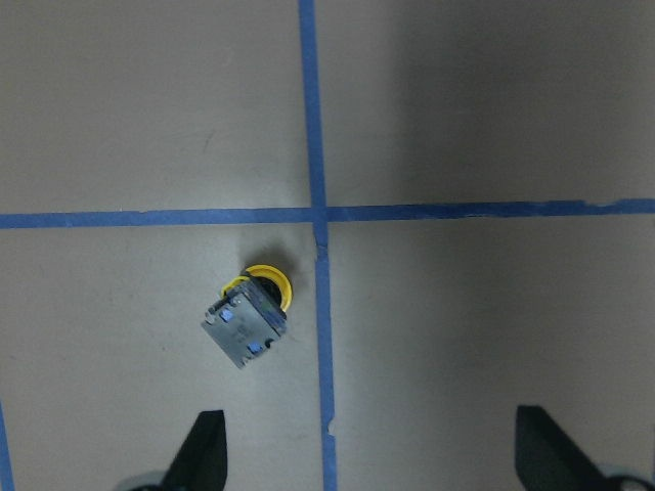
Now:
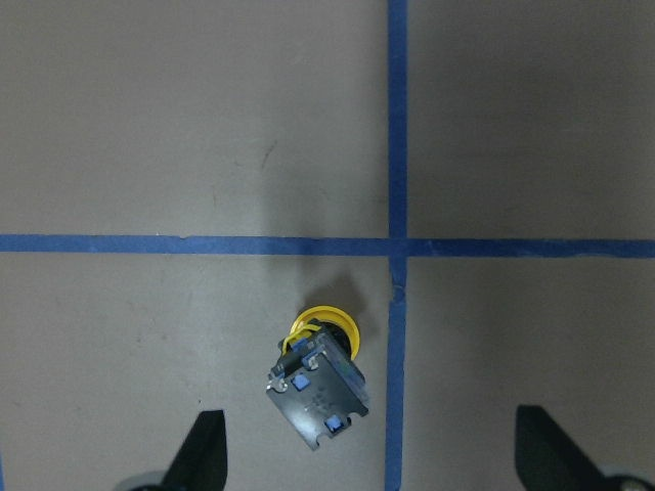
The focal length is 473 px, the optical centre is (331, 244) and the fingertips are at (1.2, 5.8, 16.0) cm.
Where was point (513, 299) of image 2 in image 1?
[417, 254]
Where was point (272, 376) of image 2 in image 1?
[208, 314]
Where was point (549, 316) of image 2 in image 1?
[447, 268]
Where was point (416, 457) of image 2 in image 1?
[345, 391]
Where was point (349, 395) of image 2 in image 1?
[266, 325]
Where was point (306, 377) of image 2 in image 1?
[231, 312]
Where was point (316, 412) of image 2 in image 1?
[240, 339]
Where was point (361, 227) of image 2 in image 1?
[288, 199]
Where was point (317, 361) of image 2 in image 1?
[239, 299]
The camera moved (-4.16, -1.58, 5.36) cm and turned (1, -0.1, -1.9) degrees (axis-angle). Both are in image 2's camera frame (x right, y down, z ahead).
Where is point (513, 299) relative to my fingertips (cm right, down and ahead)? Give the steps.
Same point in image 1: (417, 254)
Lens distortion: small
Corrected for the turn = (417, 254) rotated by (-1, 0.1, 1.9) degrees = (417, 265)
Disparity in x = 417 - 513 = -96 px
Pixels from centre = 417 - 331 = 86 px
Depth = (focal length × move right - pixels from centre × move ahead) / disparity = (473 × (-4.16) - 86 × 5.36) / (-96) = (-1967.68 - 460.96) / (-96) = -2428.64 / (-96) = 25.3 cm
Right of the camera = (x - centre x) × depth / focal length = (513 - 331) × 25.3 / 473 = 9.7 cm
Down from the camera = (y - centre y) × depth / focal length = (299 - 244) × 25.3 / 473 = 2.9 cm
Offset = (right, down, depth) - fingertips = (9.7, 2.9, 25.3) - (1.2, 5.8, 16.0) = (8.5, -2.9, 9.3) cm
Would the fingertips close on that exact spot? no
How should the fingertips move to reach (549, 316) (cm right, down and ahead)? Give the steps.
Same point in image 1: (447, 268)
Lens distortion: small
Corrected for the turn = (447, 268) rotated by (-1, 0.1, 1.9) degrees = (447, 280)
Disparity in x = 447 - 549 = -102 px
Pixels from centre = 447 - 331 = 116 px
Depth = (focal length × move right - pixels from centre × move ahead) / disparity = (473 × (-4.16) - 116 × 5.36) / (-102) = (-1967.68 - 621.76) / (-102) = -2589.44 / (-102) = 25.4 cm
Right of the camera = (x - centre x) × depth / focal length = (549 - 331) × 25.4 / 473 = 11.7 cm
Down from the camera = (y - centre y) × depth / focal length = (316 - 244) × 25.4 / 473 = 3.9 cm
Offset = (right, down, depth) - fingertips = (11.7, 3.9, 25.4) - (1.2, 5.8, 16.0) = (10.5, -1.9, 9.4) cm
Would the fingertips close on that exact spot? no
